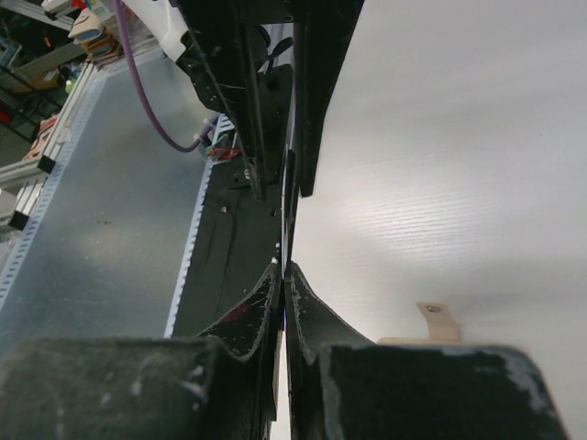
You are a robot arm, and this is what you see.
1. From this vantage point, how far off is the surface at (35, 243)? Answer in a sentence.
The estimated depth of the surface at (35, 243) from the camera is 58.5 cm.
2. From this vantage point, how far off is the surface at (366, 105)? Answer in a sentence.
The estimated depth of the surface at (366, 105) from the camera is 41.9 cm.
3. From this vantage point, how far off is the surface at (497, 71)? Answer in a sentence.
The estimated depth of the surface at (497, 71) from the camera is 36.4 cm.
